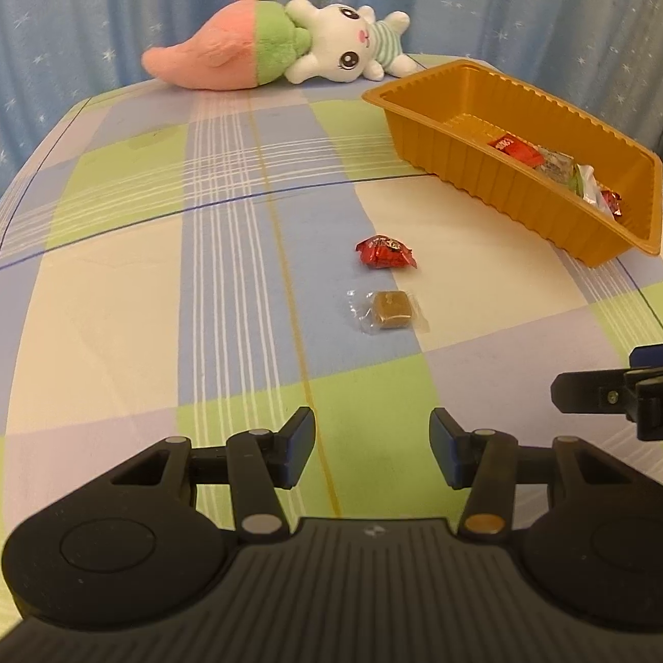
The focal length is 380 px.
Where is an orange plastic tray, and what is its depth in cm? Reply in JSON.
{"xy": [444, 113], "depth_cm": 38.5}
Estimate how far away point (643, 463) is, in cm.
19.4
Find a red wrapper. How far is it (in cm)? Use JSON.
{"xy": [382, 252], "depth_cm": 25.4}
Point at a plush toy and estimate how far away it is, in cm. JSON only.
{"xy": [249, 42], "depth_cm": 34.6}
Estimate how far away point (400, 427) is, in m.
0.203
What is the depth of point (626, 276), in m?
0.291
